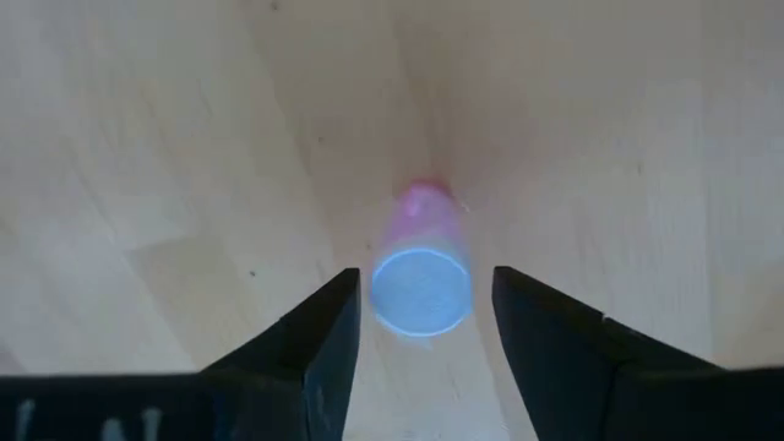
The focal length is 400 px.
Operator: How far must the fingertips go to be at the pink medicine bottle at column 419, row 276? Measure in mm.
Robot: About 7 millimetres straight-line.
